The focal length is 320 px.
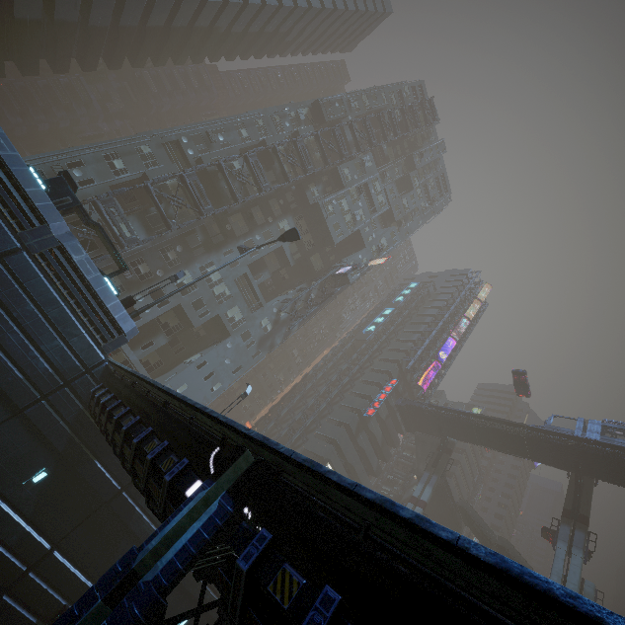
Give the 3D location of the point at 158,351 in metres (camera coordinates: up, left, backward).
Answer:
(-4.35, 16.95, -34.72)

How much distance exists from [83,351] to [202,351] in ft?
66.8

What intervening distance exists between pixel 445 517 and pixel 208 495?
205 ft

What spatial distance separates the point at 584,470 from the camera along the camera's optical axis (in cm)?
3551

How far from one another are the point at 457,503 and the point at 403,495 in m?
8.70

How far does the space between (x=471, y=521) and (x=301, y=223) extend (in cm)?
5154

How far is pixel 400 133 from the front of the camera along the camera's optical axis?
54.8 m

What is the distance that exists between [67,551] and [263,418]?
36248 millimetres

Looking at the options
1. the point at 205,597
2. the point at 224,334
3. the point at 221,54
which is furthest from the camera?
the point at 221,54

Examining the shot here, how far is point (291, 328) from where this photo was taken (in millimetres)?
38373

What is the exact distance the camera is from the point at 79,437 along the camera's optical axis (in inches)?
591

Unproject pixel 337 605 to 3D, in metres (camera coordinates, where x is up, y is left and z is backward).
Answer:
(-3.23, -0.27, -3.49)

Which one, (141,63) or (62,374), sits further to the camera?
(141,63)

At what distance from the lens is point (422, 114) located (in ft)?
201

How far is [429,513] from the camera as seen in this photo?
5570cm

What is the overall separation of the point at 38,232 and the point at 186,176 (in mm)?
18364

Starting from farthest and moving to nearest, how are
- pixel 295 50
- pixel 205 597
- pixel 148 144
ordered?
pixel 295 50
pixel 148 144
pixel 205 597

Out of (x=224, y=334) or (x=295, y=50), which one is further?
(x=295, y=50)

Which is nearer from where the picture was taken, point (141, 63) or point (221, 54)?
point (141, 63)

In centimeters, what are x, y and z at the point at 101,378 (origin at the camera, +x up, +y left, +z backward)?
(-324, 1034, -1543)

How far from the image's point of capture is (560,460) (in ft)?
121

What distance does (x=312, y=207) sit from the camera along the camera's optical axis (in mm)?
41999

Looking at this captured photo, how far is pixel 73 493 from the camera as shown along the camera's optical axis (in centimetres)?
1484
